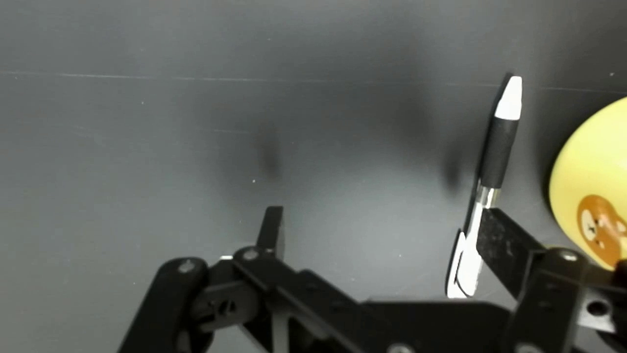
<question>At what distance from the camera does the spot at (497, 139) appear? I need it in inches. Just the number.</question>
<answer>6.9</answer>
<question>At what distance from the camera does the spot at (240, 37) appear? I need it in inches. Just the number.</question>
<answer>6.8</answer>
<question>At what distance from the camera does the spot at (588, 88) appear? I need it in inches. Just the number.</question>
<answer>6.7</answer>
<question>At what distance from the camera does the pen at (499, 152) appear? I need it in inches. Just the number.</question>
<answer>6.9</answer>
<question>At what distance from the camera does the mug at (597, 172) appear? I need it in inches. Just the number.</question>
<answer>5.9</answer>
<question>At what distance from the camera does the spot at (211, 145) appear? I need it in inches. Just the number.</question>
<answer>7.5</answer>
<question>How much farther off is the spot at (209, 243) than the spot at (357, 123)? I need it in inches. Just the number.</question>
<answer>1.1</answer>
